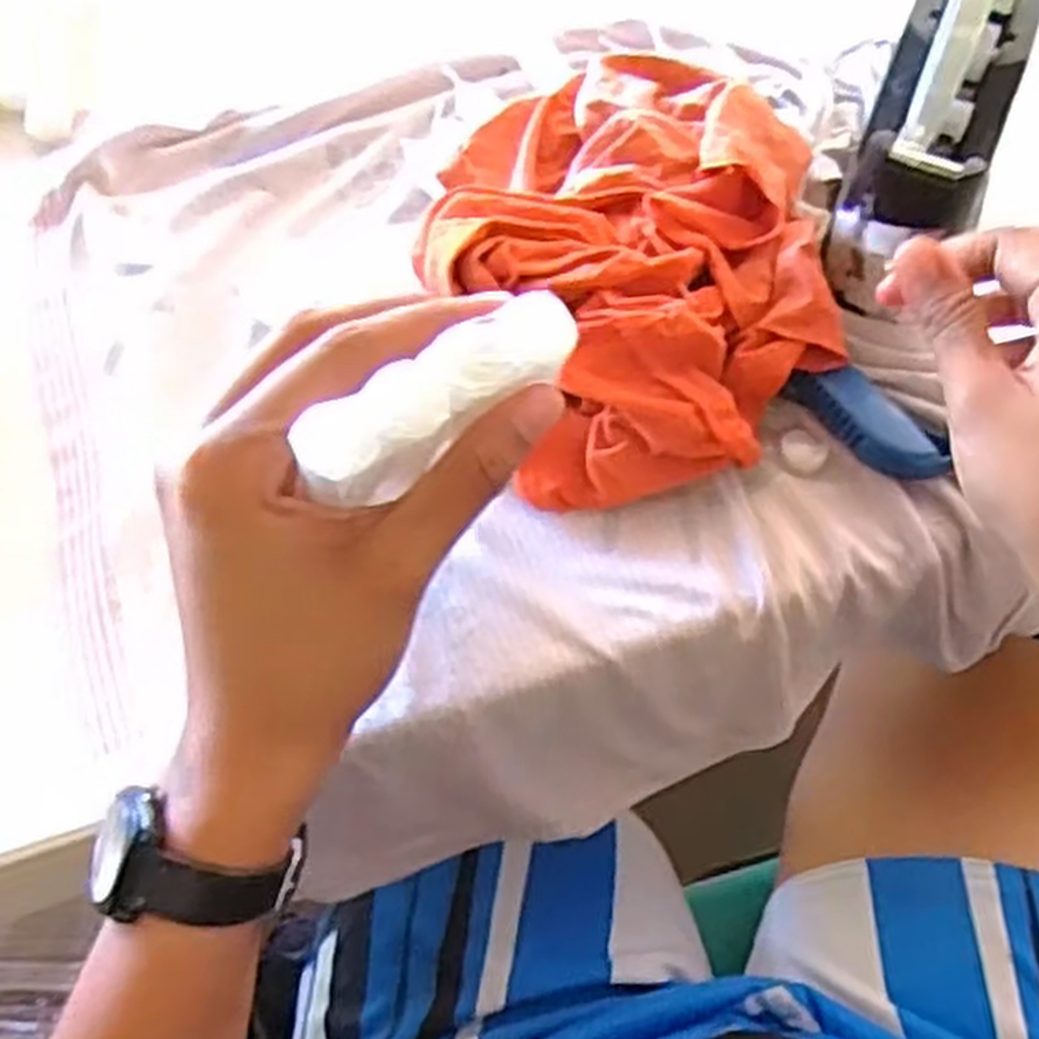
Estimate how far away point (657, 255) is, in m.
0.435
